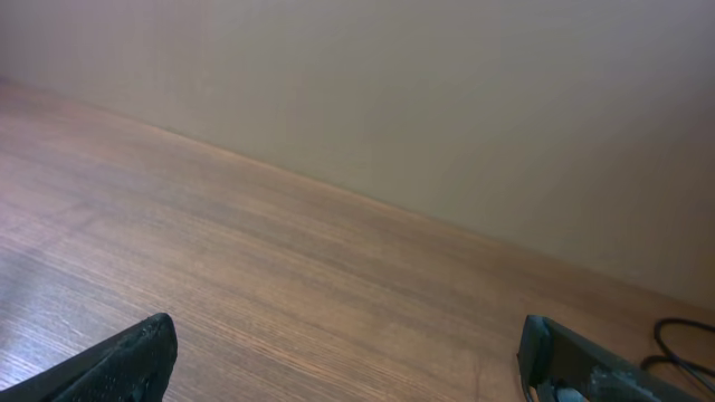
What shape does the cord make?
The cord bends into a curved loop.

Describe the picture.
A brown wood-grain surface meets a plain pale wall, with two dark gripper fingers at the bottom edge and a black cord at the right.

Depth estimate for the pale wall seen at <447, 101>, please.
Roughly 22.3 in

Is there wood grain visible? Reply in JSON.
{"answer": "yes"}

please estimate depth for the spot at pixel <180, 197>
Roughly 19.7 in

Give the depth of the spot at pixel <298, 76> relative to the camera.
Roughly 24.1 in

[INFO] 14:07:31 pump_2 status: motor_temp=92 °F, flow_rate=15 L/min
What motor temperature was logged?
The logged motor temperature was 92 °F.

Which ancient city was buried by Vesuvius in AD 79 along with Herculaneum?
Pompeii was buried by the eruption along with Herculaneum.

